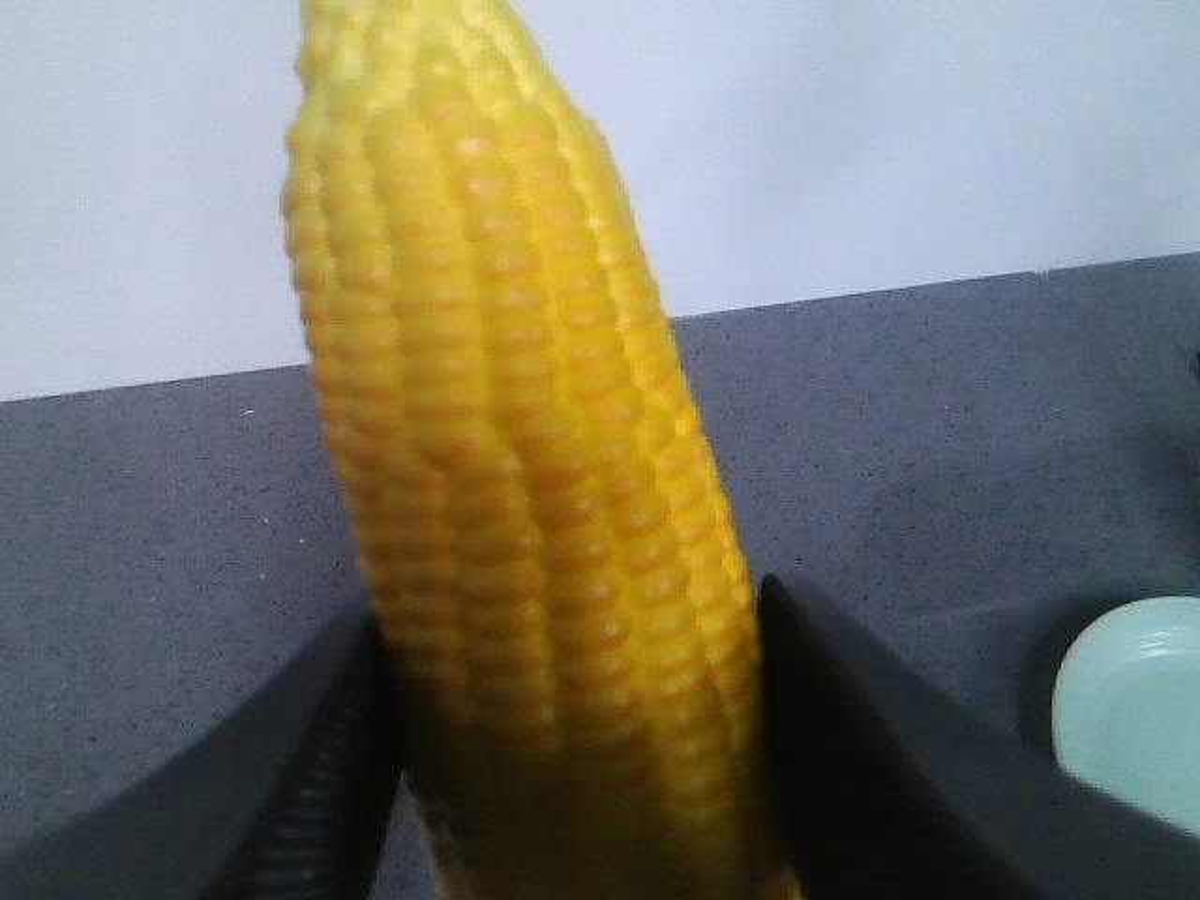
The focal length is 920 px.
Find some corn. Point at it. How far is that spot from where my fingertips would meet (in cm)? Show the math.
Where the fingertips would meet: pixel (578, 644), depth ≈ 12.0 cm
Corn: pixel (555, 567), depth ≈ 9.3 cm
Forward = object depth - fingertip depth = 9.3 - 12.0 = -2.7 cm
Right of the fingertips ≈ -0.2 cm
Down from the fingertips ≈ -1.5 cm
Distance = √(forward² + right² + down²) = √((-2.7)² + (-0.2)² + (-1.5)²) = 3.1 cm
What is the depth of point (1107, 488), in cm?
57.2
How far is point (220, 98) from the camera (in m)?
0.45
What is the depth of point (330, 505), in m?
0.53
